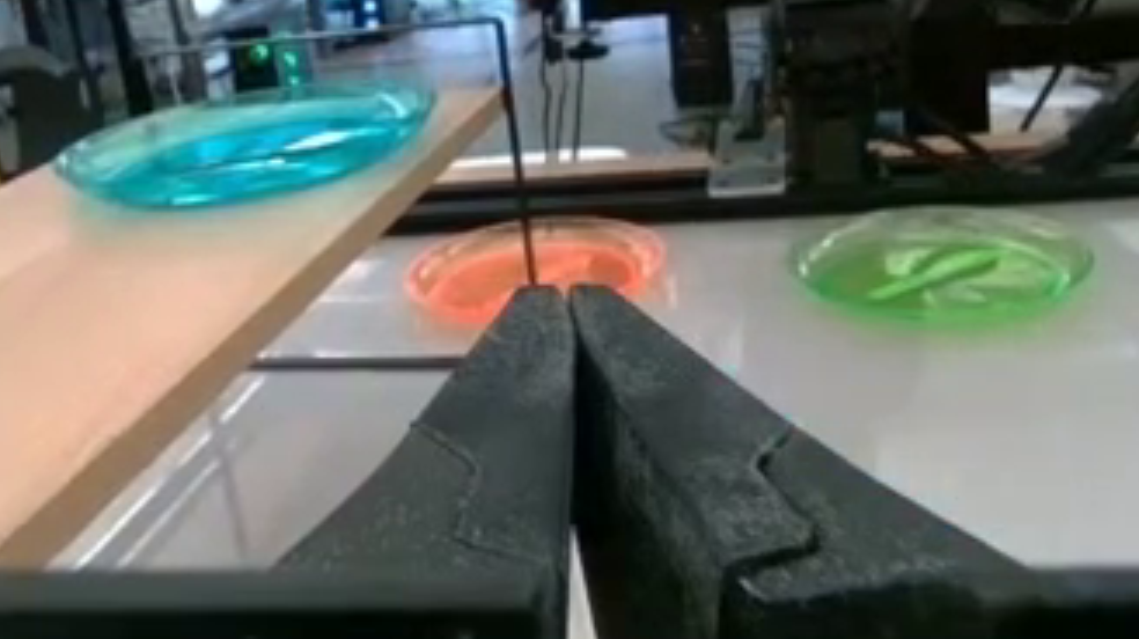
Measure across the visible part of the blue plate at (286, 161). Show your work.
Real size ≈ 15.3 cm
Edges: (70, 183), (428, 111)
Size in the image = √((428 − 70)² + (183 − 111)²) = 365 px
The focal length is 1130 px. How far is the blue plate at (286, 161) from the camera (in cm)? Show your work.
Depth = focal length × real size ÷ size in the image = 1130 × 15.3 ÷ 365 = 47.4 cm
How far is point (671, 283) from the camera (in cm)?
66.5
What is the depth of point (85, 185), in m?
0.471
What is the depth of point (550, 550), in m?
0.061
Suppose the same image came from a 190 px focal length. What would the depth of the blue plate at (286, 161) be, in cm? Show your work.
Depth = focal length × real size ÷ size in the image = 190 × 15.3 ÷ 365 = 8.0 cm
